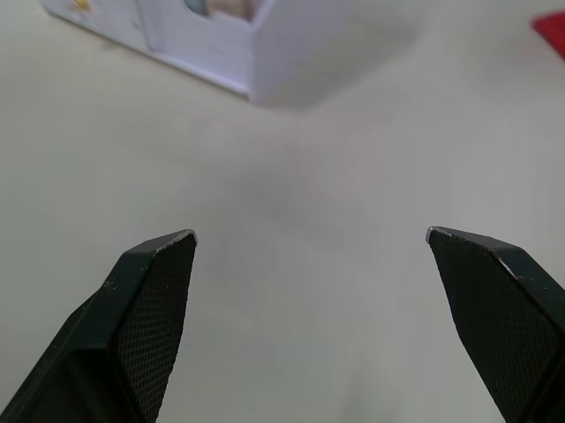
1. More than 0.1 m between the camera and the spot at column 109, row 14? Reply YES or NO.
YES.
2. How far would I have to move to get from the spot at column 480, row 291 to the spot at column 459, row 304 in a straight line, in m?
0.011 m.
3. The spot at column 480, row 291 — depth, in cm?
7.6 cm.
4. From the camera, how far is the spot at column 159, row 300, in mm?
72 mm.
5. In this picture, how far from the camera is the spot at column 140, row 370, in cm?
6.4 cm.
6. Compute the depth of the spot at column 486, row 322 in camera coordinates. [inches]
2.9 in.
